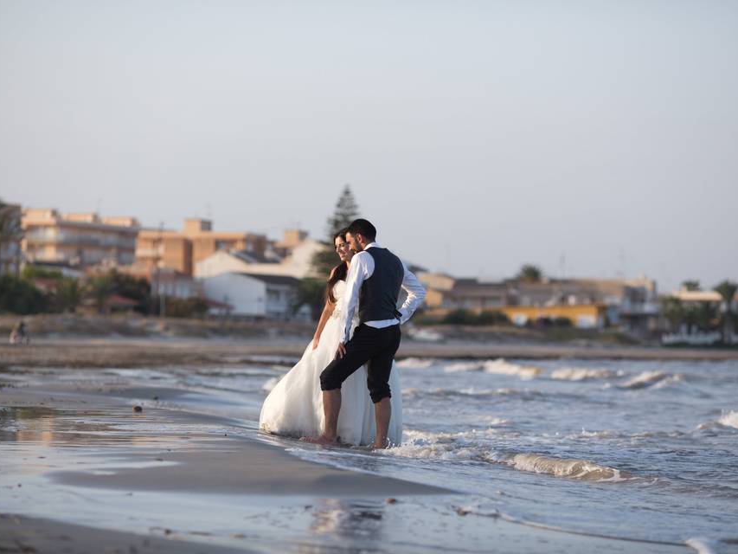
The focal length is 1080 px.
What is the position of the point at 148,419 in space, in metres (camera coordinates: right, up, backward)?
(-1.81, -1.17, -8.88)

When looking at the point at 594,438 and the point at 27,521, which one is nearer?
the point at 27,521

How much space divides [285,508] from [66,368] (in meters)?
16.5

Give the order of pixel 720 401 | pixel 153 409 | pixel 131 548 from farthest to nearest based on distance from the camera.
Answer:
pixel 720 401, pixel 153 409, pixel 131 548

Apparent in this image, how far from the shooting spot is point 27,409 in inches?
366

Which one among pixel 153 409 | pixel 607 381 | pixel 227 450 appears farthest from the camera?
pixel 607 381

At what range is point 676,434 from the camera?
11.6 meters

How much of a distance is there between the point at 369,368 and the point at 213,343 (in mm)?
47886

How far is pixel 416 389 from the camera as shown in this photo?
18.9 metres

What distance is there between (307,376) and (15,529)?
14.4ft

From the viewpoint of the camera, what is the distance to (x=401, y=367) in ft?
110

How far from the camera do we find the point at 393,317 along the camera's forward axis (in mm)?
8084

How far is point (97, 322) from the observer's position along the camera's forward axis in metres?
54.5

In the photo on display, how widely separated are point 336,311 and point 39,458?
293 cm

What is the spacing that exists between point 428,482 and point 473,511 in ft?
3.08

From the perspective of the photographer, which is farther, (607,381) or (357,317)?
(607,381)

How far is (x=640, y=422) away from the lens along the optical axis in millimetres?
14124

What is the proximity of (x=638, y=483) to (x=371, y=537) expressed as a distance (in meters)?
3.42

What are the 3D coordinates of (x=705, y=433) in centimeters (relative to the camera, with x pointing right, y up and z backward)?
(374, -173, -1195)

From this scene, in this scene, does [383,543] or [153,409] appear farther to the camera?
[153,409]

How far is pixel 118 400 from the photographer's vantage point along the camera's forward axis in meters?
11.5

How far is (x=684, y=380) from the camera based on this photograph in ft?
94.8

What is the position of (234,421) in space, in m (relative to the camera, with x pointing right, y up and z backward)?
(-1.22, -1.31, -9.80)
